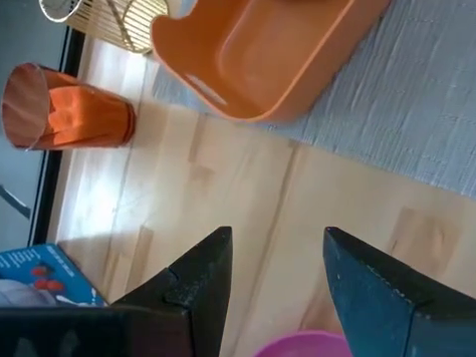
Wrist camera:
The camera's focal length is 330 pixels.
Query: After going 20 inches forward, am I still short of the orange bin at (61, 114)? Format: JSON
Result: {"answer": false}
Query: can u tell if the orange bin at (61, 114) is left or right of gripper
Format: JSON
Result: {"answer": "left"}
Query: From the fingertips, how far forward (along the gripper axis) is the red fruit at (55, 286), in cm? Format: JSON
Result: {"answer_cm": 24.9}
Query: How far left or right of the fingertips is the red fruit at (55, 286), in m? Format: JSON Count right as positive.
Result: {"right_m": -0.261}
